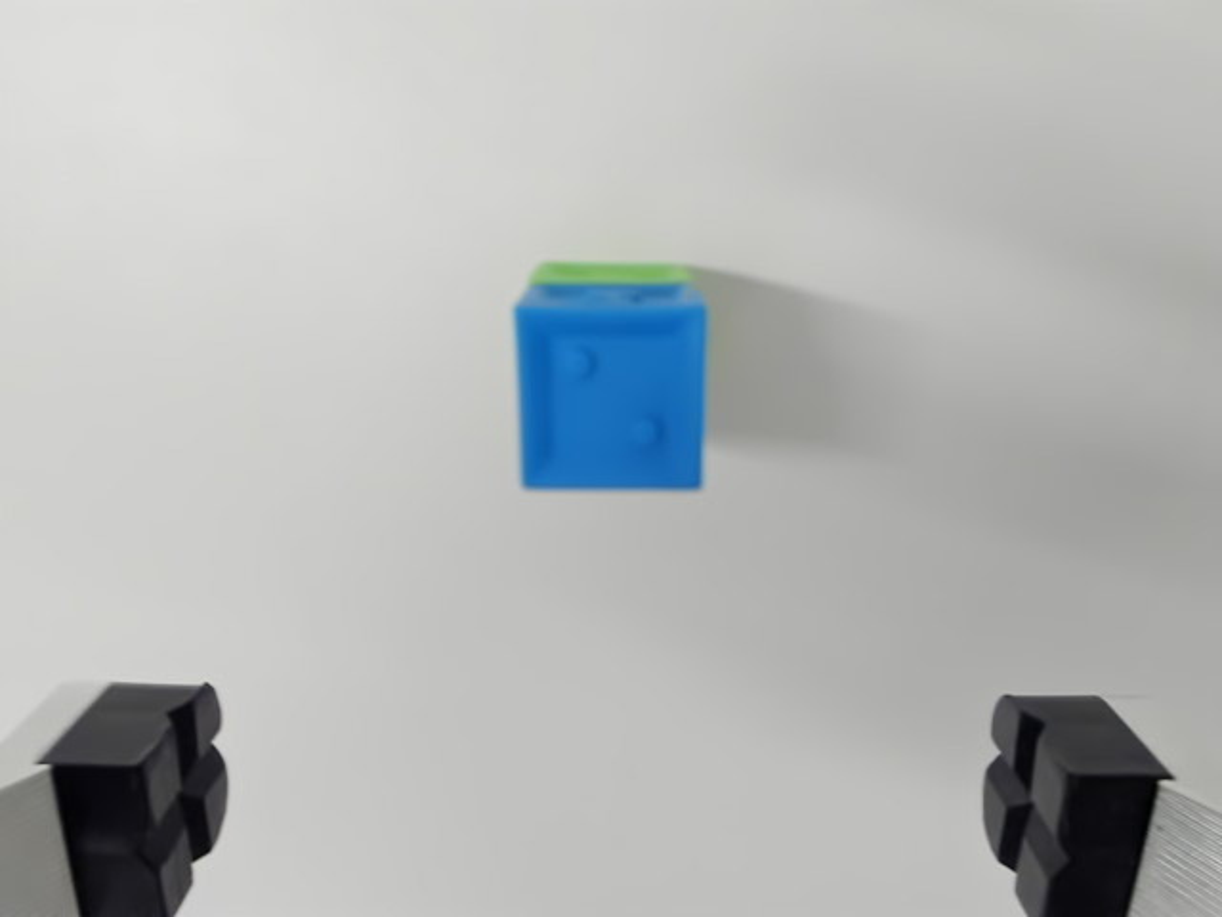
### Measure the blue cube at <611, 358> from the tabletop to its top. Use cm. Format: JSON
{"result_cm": 10.1}

